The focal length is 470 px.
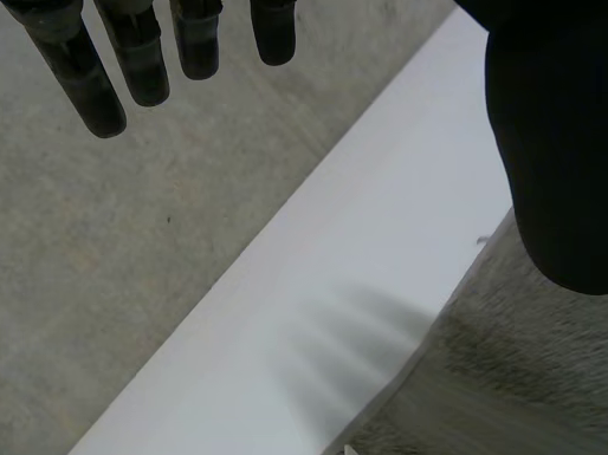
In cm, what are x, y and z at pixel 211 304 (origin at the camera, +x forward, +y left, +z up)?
(56.2, 11.4, -9.4)

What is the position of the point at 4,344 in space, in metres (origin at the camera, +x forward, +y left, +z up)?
(0.518, 0.347, -0.135)

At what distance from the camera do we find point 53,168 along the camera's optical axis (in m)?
0.520

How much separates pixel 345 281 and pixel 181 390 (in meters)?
0.210

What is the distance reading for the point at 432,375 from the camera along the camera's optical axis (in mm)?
242

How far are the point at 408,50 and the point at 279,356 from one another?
509mm

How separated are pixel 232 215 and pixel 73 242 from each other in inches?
7.62

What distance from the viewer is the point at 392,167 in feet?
1.500

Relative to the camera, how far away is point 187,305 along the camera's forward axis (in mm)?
596

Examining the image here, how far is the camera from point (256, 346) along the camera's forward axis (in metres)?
0.400

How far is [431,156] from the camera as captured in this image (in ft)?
1.353

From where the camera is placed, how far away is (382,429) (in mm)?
237

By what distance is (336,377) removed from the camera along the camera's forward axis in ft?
0.964

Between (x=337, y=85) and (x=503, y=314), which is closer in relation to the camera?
(x=503, y=314)

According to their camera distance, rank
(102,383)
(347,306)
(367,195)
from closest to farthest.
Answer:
(347,306), (367,195), (102,383)

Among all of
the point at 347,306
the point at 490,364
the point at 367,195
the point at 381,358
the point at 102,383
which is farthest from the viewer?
the point at 102,383

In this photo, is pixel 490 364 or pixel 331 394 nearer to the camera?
pixel 490 364

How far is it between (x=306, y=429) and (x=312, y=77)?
47.8cm

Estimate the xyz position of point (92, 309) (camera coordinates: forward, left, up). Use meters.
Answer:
(0.552, 0.257, -0.099)

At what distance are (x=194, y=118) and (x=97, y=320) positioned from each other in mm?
276

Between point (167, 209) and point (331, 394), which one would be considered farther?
point (167, 209)

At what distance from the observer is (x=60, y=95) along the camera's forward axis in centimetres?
51.6

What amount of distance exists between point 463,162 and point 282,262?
8.26 inches
